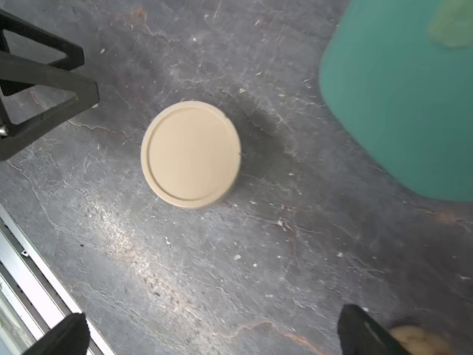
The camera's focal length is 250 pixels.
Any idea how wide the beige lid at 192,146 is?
Roughly 7.9cm.
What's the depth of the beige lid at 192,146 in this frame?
It's 19.9cm away.
